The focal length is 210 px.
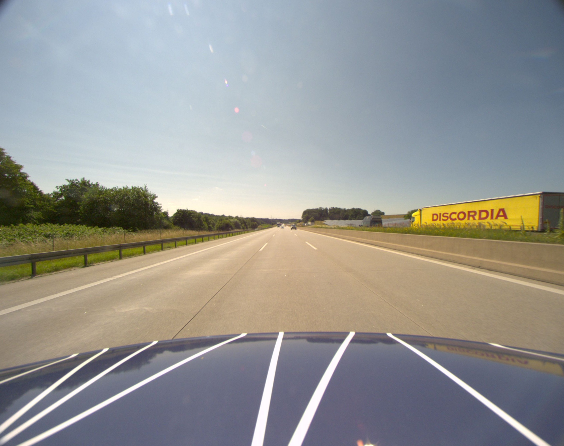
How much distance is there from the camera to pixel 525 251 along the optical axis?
18.0ft

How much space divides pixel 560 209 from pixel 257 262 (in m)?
21.9

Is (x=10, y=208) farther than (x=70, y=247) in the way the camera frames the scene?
Yes

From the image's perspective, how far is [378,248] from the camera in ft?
43.8

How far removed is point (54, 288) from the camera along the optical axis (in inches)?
244

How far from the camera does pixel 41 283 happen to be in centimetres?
681

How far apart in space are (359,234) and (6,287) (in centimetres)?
1879

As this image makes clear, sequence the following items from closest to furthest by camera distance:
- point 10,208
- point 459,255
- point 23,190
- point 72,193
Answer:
point 459,255 → point 10,208 → point 23,190 → point 72,193

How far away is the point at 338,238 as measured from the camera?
75.0ft

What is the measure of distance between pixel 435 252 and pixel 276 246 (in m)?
10.4

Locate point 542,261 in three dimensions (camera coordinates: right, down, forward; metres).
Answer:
(6.39, 0.96, 5.14)

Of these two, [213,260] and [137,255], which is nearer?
[213,260]

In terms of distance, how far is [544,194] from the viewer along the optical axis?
15995 mm

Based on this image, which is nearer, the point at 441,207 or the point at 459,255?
the point at 459,255

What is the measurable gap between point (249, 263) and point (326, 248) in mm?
6500

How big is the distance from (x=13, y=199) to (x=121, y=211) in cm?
1013

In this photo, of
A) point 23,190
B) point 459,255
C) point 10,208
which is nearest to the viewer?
point 459,255

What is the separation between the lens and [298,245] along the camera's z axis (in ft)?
55.8

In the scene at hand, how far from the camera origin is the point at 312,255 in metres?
11.3

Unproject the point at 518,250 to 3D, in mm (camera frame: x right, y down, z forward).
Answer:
(6384, 739, 5653)

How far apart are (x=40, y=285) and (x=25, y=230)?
20954 millimetres

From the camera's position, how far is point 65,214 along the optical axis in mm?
33765

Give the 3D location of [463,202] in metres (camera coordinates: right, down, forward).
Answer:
(19.83, -2.23, 23.06)
